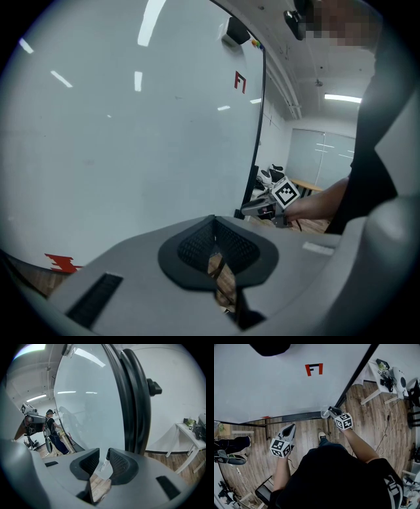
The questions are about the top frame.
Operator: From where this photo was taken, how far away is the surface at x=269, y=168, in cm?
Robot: That's 265.2 cm.
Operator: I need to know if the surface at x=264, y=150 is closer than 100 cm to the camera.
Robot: no
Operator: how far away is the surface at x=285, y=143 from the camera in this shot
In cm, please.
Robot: Its depth is about 289.8 cm.
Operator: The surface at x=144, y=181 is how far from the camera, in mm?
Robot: 158 mm.
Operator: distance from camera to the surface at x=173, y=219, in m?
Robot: Depth: 0.212 m.
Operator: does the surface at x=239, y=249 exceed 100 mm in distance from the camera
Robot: no
